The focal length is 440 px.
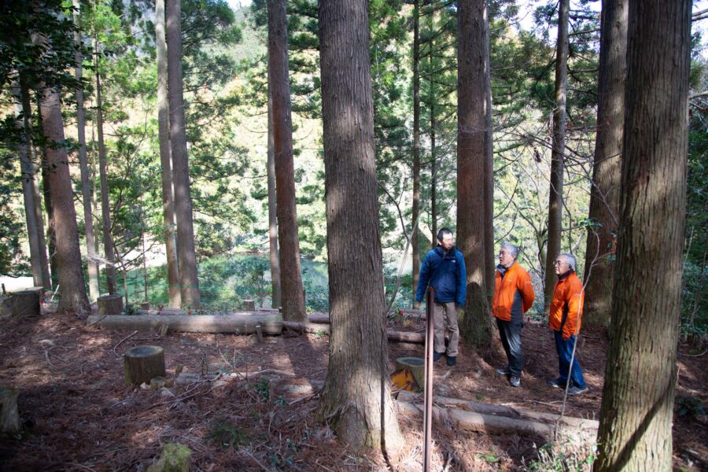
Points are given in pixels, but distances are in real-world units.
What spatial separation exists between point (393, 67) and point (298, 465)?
15571 millimetres

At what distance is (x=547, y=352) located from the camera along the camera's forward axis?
23.0 ft

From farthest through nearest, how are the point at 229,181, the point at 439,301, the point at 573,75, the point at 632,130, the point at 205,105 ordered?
the point at 229,181
the point at 205,105
the point at 573,75
the point at 439,301
the point at 632,130

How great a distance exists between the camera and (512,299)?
227 inches

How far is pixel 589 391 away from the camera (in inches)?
225

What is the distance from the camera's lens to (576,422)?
13.9 ft

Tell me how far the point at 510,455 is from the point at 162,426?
127 inches

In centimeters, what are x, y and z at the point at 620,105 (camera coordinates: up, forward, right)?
(222, 742, 450)

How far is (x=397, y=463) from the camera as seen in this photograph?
3752mm

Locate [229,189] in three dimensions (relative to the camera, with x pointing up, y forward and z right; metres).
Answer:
(2.64, 25.11, -7.14)

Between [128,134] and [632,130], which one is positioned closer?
[632,130]

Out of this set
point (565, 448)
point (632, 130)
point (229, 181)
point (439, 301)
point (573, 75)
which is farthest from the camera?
point (229, 181)

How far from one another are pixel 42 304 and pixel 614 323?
1192 centimetres

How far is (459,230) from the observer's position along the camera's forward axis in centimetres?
706

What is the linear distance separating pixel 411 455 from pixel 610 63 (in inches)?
283

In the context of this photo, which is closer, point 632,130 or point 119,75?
point 632,130

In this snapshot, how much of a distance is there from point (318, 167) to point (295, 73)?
1199 centimetres

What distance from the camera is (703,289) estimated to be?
8.45 metres

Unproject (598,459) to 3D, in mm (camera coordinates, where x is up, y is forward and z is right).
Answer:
(-1677, 3285, 1830)

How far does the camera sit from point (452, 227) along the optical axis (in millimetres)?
24125

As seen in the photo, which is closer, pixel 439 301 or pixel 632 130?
pixel 632 130

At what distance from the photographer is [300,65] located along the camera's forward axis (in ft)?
53.9

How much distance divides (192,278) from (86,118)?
26.7ft
